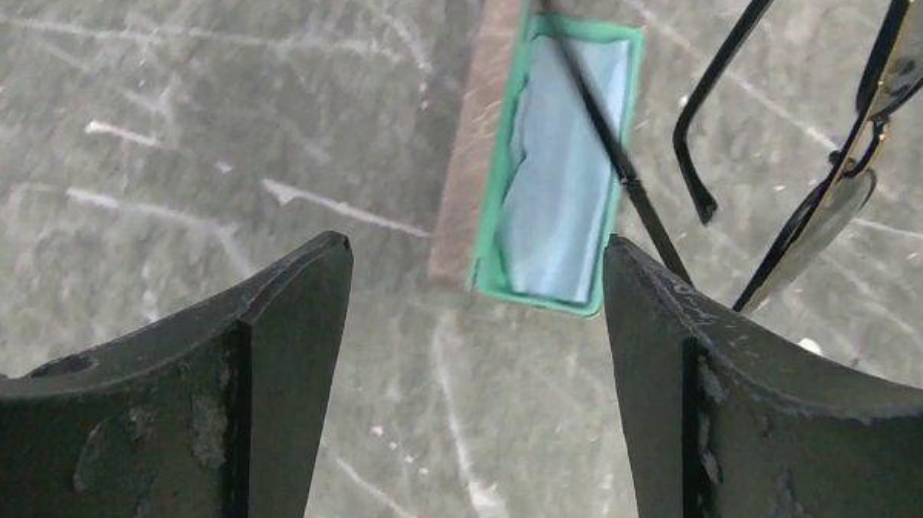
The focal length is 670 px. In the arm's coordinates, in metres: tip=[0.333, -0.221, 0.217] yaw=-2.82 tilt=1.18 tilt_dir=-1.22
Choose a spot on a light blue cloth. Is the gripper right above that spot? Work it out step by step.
Light blue cloth: pixel (554, 199)
Going straight down, the gripper lands at: (517, 316)
Error right in the picture ≈ 0.020 m
Error up in the picture ≈ 0.060 m
Picture right, in the arm's axes = (cos(yaw), sin(yaw)) = (cos(-2.82), sin(-2.82)) = (-0.949, -0.316)
Picture up, in the arm's axes = (-sin(yaw), cos(yaw)) = (0.316, -0.949)
Move = error right * picture right + error up * picture up = 0.020 * (-0.949, -0.316) + 0.060 * (0.316, -0.949) = (0.000, -0.063) m
Goal = tip + move = (0.333, -0.221) + (0.000, -0.063) = (0.333, -0.284) m
Distance to move = sqrt(0.000^2 + (-0.063)^2) = 0.063 m
Lined up (within 0.02 m)? 0.063 >= 0.02, so no
